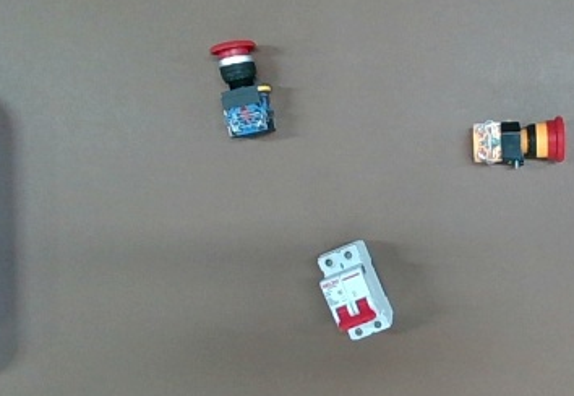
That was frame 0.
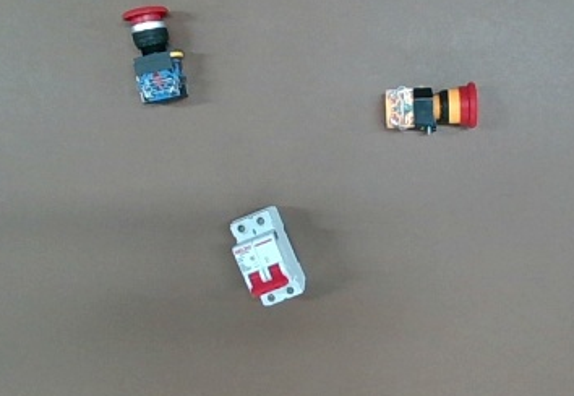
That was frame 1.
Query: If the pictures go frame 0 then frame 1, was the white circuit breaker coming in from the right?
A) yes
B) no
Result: A
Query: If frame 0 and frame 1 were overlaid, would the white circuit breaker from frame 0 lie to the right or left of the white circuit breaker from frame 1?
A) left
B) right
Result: B
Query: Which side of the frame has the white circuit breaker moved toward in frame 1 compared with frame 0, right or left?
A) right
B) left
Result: B
